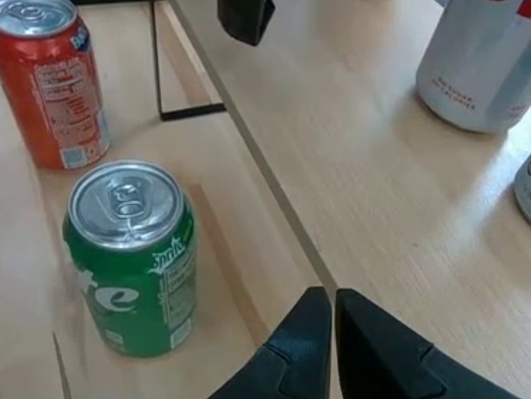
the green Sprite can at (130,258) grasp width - 57 millimetres
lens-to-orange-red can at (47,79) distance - 304 millimetres
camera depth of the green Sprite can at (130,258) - 210 millimetres
